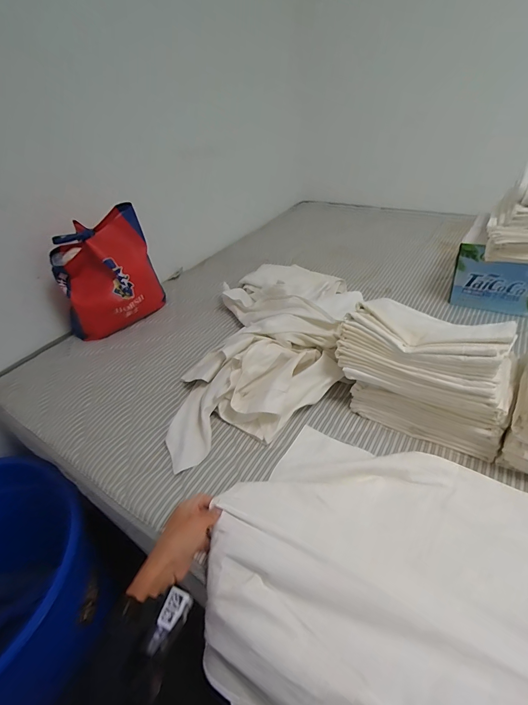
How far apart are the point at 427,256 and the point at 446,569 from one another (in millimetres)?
1056

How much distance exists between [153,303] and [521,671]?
3.445ft

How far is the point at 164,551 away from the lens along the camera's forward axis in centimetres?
45.1

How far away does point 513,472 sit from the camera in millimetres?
575

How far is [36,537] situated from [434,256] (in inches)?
61.10

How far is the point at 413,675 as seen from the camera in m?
0.397

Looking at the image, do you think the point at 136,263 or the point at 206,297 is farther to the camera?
the point at 206,297

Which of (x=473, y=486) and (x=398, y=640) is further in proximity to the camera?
(x=473, y=486)

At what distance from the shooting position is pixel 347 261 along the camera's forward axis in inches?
50.68

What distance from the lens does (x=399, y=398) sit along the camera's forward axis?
0.661 m

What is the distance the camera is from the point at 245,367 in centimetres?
69.0

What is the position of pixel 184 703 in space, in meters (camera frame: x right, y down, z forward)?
(-0.119, 0.523, 0.504)

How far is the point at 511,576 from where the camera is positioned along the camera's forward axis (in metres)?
0.451

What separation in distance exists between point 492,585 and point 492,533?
72 mm

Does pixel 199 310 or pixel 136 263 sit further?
pixel 199 310

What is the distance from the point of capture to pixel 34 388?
868 mm

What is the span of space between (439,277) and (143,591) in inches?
45.48

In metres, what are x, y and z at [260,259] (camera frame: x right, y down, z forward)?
(-0.014, -0.361, 1.319)

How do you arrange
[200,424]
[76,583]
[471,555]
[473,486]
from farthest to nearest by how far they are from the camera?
1. [76,583]
2. [200,424]
3. [473,486]
4. [471,555]

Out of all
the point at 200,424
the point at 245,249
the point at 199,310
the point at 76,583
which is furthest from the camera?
the point at 245,249

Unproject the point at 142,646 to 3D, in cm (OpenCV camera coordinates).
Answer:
(-13.3, 32.1, 37.0)

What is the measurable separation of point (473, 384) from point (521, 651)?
335 mm

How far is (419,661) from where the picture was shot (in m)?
0.408
